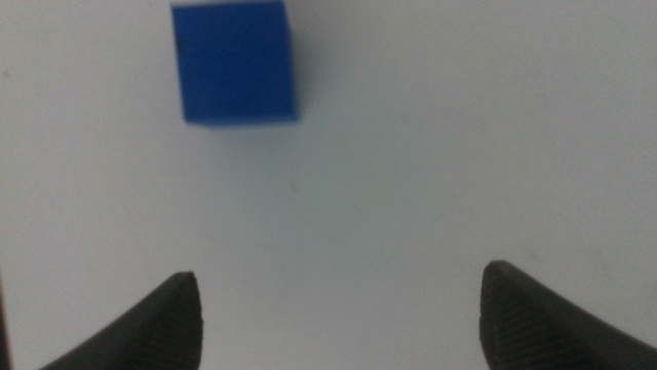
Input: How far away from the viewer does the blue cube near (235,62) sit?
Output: approximately 0.20m
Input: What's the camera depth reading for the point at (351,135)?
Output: approximately 0.26m
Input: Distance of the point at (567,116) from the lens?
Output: approximately 0.26m
